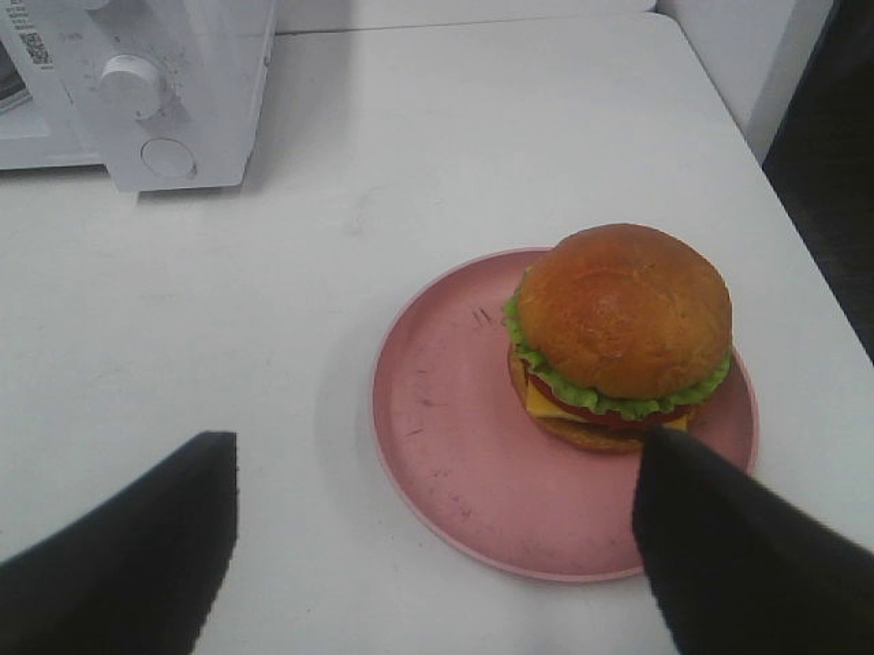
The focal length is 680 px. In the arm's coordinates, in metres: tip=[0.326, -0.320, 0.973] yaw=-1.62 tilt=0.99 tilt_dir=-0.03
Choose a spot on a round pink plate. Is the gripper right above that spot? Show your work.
Round pink plate: at (451, 435)
Where the gripper would land: below the image
Error right in the image ≈ 0.007 m
Error up in the image ≈ 0.117 m
Image right, in the arm's axes = (cos(yaw), sin(yaw)) = (cos(-1.62), sin(-1.62)) = (-0.049, -0.999)
Image up, in the arm's axes = (-sin(yaw), cos(yaw)) = (0.999, -0.049)
Move = error right × image right + error up × image up = 0.007 × (-0.049, -0.999) + 0.117 × (0.999, -0.049) = (0.117, -0.013) m
New position = tip + move = (0.326, -0.320) + (0.117, -0.013) = (0.443, -0.333) m
Length of the move = √(0.117² + (-0.013)²) = 0.118 m
Lined up (within 0.02 m)? 0.118 ≥ 0.02, so no
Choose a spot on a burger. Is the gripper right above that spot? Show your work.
Burger: at (623, 329)
Where the gripper would land: below the image
Error right in the image ≈ 0.087 m
Error up in the image ≈ 0.129 m
Image right, in the arm's axes = (cos(yaw), sin(yaw)) = (cos(-1.62), sin(-1.62)) = (-0.049, -0.999)
Image up, in the arm's axes = (-sin(yaw), cos(yaw)) = (0.999, -0.049)
Move = error right × image right + error up × image up = 0.087 × (-0.049, -0.999) + 0.129 × (0.999, -0.049) = (0.125, -0.093) m
New position = tip + move = (0.326, -0.320) + (0.125, -0.093) = (0.451, -0.413) m
Length of the move = √(0.125² + (-0.093)²) = 0.156 m
Lined up (within 0.02 m)? 0.156 ≥ 0.02, so no
